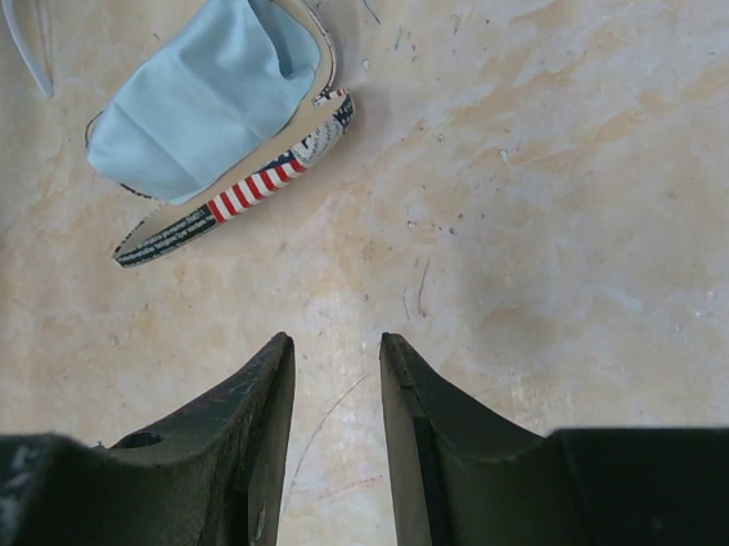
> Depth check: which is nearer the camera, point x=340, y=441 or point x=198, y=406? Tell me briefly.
Point x=198, y=406, it seems.
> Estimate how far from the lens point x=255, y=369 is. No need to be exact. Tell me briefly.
4 inches, roughly.
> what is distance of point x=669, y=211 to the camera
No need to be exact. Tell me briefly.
Approximately 8 inches.
